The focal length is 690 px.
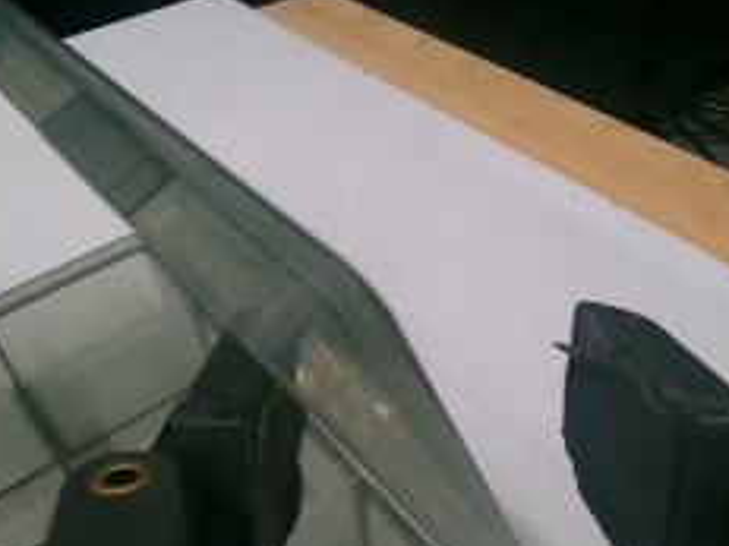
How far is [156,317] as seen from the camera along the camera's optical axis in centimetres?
24.2

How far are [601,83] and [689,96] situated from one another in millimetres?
409

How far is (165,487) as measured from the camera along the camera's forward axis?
0.206 ft

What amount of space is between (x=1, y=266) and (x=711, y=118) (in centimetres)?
170.1

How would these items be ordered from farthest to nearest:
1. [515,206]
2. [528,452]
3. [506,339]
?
[515,206] → [506,339] → [528,452]

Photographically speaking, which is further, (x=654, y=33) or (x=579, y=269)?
(x=654, y=33)

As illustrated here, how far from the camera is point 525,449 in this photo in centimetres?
24.0

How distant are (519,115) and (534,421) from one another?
0.260 m

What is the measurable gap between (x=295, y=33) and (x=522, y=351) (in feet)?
1.129

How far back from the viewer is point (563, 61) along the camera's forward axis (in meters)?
1.439

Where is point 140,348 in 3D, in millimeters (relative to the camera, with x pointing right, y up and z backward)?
(-79, -27, -241)

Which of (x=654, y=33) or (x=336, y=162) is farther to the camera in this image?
(x=654, y=33)

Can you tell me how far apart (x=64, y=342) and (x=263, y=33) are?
1.073 ft

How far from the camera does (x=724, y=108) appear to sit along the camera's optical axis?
1.659 meters

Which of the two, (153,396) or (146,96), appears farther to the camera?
(146,96)

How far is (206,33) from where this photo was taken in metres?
0.527

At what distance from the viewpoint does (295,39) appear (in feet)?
1.681

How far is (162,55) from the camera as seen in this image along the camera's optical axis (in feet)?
1.645

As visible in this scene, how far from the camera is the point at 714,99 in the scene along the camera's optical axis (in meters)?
1.693

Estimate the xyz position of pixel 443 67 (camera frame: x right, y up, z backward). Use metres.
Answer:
(0.057, 0.148, -0.506)

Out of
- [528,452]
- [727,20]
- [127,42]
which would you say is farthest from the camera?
[727,20]

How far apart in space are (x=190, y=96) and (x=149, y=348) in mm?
256

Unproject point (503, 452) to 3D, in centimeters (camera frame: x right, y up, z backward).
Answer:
(4.9, -6.4, -24.0)
